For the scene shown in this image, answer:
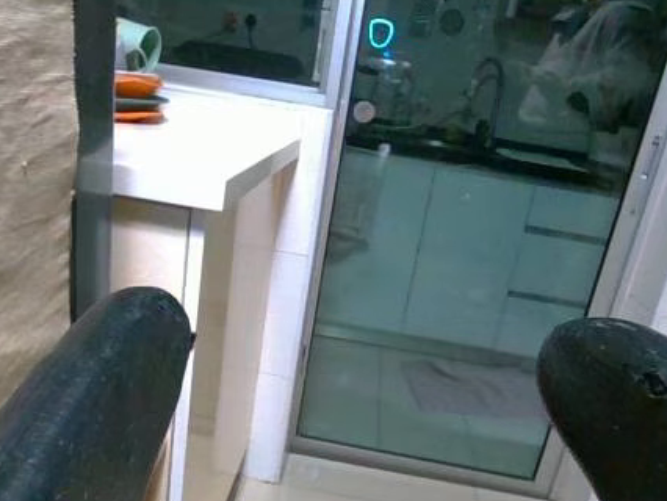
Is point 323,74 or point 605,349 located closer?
point 605,349

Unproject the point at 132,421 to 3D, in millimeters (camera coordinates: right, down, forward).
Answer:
(-25, 21, 78)

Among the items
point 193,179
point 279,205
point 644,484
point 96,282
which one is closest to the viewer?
point 644,484

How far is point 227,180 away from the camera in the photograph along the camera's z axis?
25.91 inches

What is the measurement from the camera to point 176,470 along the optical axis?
0.76 meters

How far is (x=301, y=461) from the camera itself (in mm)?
1284

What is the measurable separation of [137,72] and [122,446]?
949mm

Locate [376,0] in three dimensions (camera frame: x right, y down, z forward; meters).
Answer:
(0.070, -0.414, 1.071)

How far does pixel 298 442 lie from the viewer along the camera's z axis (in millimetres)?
1264

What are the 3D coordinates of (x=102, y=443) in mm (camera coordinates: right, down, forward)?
(-25, 21, 67)

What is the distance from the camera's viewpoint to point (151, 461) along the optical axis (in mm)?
88

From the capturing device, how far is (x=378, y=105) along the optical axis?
111.8 centimetres

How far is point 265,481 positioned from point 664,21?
1.06 meters

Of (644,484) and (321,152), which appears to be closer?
(644,484)

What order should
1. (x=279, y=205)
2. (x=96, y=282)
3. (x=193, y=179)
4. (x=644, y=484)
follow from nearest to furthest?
(x=644, y=484)
(x=96, y=282)
(x=193, y=179)
(x=279, y=205)

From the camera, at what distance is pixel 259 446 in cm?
113.6

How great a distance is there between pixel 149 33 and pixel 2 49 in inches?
25.33

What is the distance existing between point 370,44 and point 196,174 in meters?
0.55

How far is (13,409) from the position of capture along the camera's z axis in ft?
0.21

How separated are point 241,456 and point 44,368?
1.08 m

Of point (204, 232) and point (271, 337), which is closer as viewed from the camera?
point (204, 232)

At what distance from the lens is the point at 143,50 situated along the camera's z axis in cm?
94.6

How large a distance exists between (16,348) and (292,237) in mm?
687
